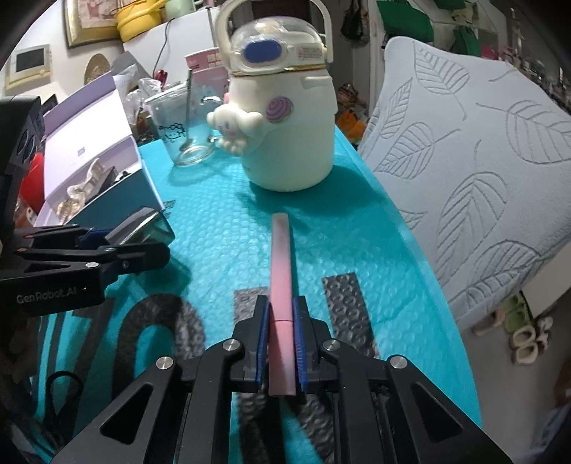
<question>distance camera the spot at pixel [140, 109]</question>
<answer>0.372 meters</answer>
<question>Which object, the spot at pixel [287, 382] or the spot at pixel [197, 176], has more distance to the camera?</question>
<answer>the spot at pixel [197, 176]</answer>
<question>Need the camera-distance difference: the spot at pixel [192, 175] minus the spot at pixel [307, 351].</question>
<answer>0.187 meters</answer>
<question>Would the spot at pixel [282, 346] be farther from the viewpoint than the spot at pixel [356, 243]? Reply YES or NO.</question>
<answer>NO</answer>
